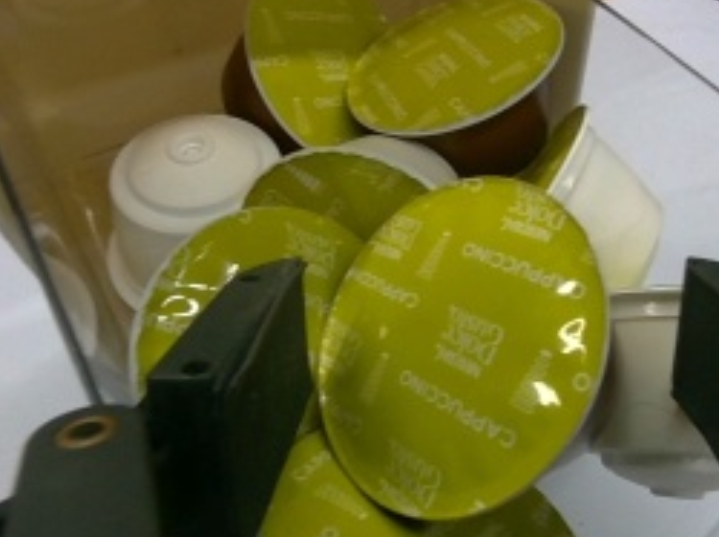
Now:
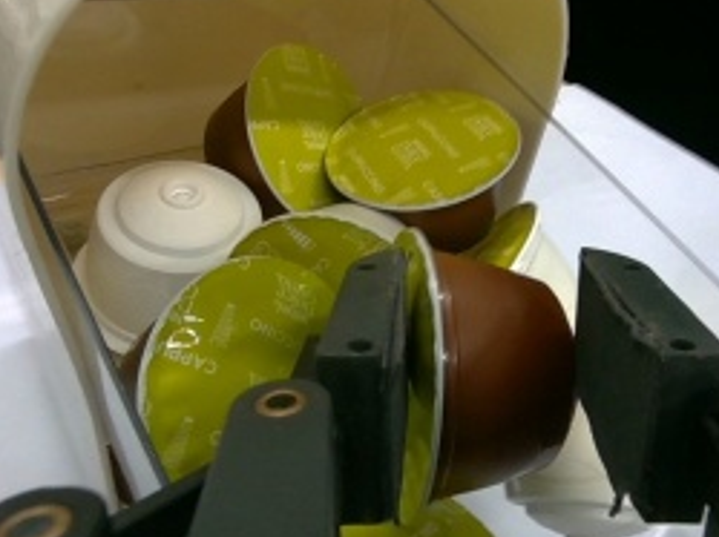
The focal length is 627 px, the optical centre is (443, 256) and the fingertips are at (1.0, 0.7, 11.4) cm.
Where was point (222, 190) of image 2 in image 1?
[234, 139]
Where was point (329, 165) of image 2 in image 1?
[350, 96]
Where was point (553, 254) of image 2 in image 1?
[612, 158]
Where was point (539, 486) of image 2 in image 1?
[616, 436]
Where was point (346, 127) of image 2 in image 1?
[370, 53]
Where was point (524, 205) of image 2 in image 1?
[577, 109]
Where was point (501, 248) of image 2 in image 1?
[548, 162]
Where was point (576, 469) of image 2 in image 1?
[661, 418]
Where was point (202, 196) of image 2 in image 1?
[212, 148]
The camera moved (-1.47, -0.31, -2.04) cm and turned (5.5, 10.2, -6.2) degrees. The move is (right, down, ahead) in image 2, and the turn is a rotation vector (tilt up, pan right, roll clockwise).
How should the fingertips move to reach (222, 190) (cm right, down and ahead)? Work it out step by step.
Same point in image 1: (234, 139)
Lens distortion: small
Corrected for the turn = (234, 139) rotated by (-5.5, -10.2, 6.2) degrees = (117, 164)
Shift in x = 117 - 222 = -105 px
Pixels from centre = 117 - 443 = -326 px
Depth = (focal length * move right - pixels from centre * move ahead) / shift = (627 * (-1.47) - (-326) * (-2.04)) / (-105) = (-921.69 - 665.04) / (-105) = -1586.73 / (-105) = 15.1 cm
Right of the camera = (x - centre x) * depth / focal length = (222 - 443) * 15.1 / 627 = -5.3 cm
Down from the camera = (y - centre y) * depth / focal length = (190 - 256) * 15.1 / 627 = -1.6 cm
From the fingertips = (right, down, depth) - fingertips = (-5.3, -1.6, 15.1) - (1.0, 0.7, 11.4) = (-6.3, -2.3, 3.7) cm
Between the fingers? no
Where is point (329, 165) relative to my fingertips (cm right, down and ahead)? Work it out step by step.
Same point in image 1: (350, 96)
Lens distortion: small
Corrected for the turn = (350, 96) rotated by (-5.5, -10.2, 6.2) degrees = (250, 138)
Shift in x = 250 - 329 = -79 px
Pixels from centre = 250 - 443 = -193 px
Depth = (focal length * move right - pixels from centre * move ahead) / shift = (627 * (-1.47) - (-193) * (-2.04)) / (-79) = (-921.69 - 393.72) / (-79) = -1315.41 / (-79) = 16.7 cm
Right of the camera = (x - centre x) * depth / focal length = (329 - 443) * 16.7 / 627 = -3.0 cm
Down from the camera = (y - centre y) * depth / focal length = (165 - 256) * 16.7 / 627 = -2.4 cm
From the fingertips = (right, down, depth) - fingertips = (-3.0, -2.4, 16.7) - (1.0, 0.7, 11.4) = (-4.0, -3.1, 5.3) cm
Between the fingers? no
